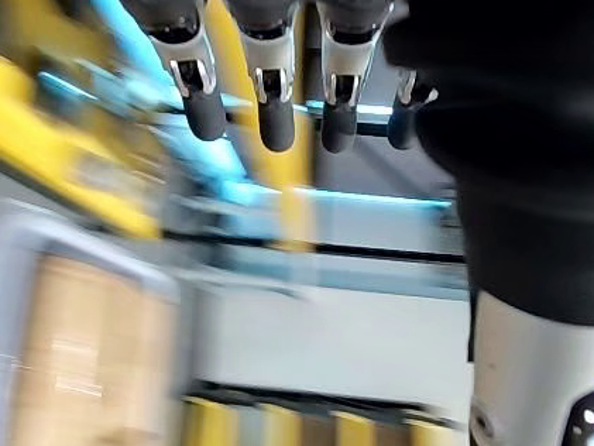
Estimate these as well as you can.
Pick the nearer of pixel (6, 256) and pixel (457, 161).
pixel (457, 161)
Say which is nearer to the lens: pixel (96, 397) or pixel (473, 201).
pixel (473, 201)
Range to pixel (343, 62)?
about 13.6 cm
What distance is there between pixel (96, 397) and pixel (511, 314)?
about 47.0 cm
